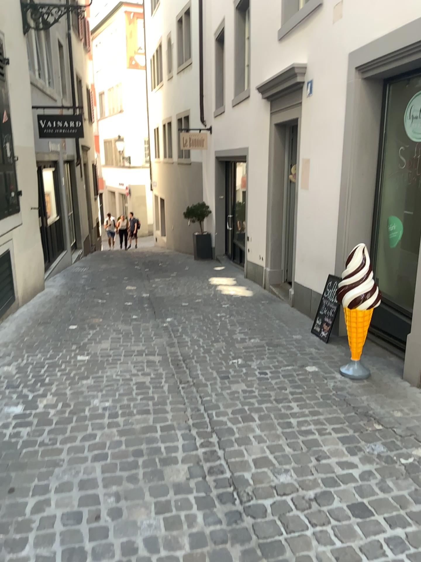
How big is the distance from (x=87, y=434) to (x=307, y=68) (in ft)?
13.7

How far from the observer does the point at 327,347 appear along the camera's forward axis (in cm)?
408

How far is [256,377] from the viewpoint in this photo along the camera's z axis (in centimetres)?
343

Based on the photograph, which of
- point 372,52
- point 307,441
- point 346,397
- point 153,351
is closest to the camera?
point 307,441

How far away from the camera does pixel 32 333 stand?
15.1ft

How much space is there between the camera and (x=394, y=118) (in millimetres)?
4062

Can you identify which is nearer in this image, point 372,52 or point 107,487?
point 107,487

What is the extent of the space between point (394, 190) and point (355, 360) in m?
1.66

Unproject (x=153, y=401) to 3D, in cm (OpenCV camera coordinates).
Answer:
(-38, 79, 304)

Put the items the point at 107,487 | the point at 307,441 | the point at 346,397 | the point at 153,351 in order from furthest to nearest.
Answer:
the point at 153,351
the point at 346,397
the point at 307,441
the point at 107,487

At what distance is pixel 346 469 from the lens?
223 cm

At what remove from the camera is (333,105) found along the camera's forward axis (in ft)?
14.4

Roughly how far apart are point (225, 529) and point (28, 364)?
2391mm

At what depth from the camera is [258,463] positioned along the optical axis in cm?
231

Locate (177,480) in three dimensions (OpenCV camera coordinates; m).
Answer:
(-0.16, 0.94, 2.19)

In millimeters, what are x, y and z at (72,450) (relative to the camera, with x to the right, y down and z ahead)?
(-728, 893, 2451)

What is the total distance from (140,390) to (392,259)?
2.50m

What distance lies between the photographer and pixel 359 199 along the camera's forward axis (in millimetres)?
4090

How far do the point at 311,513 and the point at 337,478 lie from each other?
0.91 ft

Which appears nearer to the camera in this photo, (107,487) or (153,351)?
(107,487)

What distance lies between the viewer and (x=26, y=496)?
82.8 inches

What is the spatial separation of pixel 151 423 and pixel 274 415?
73 cm
